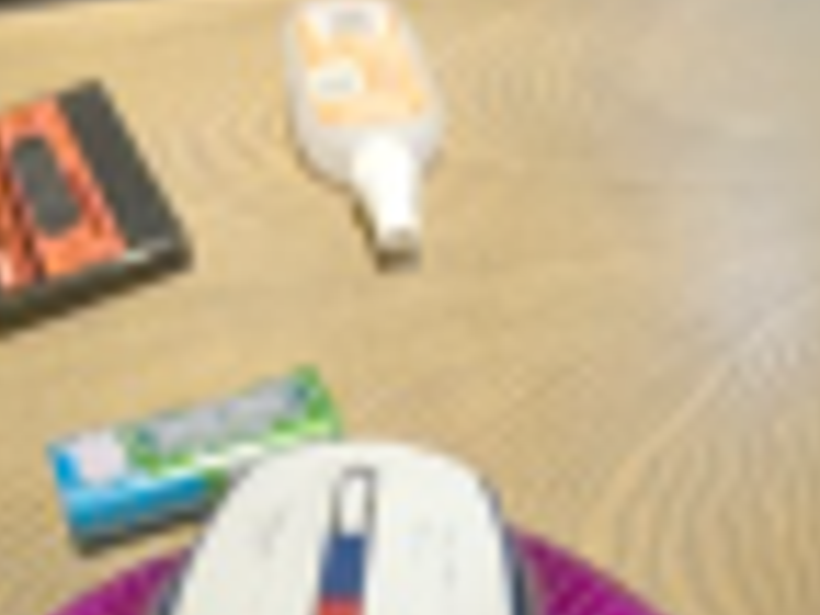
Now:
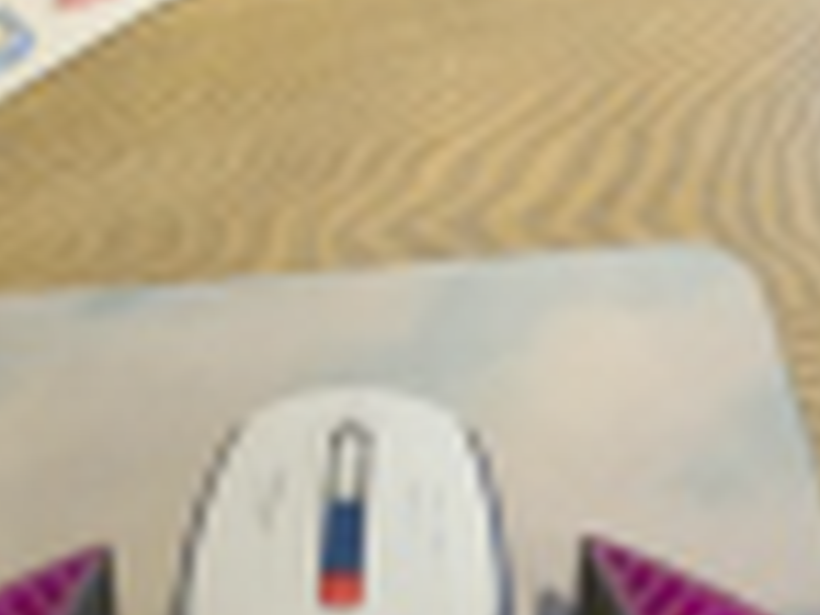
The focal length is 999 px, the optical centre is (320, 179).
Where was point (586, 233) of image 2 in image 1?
out of view
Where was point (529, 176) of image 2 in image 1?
out of view
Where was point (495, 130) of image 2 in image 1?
out of view
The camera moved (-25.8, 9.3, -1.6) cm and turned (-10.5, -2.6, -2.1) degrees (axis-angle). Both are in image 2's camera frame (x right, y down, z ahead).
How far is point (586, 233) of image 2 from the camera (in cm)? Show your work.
Match in image 1: out of view, so can't triangulate
Depth ~ 26.9 cm
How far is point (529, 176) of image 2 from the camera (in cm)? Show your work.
Match in image 1: out of view, so can't triangulate
Depth ~ 28.3 cm
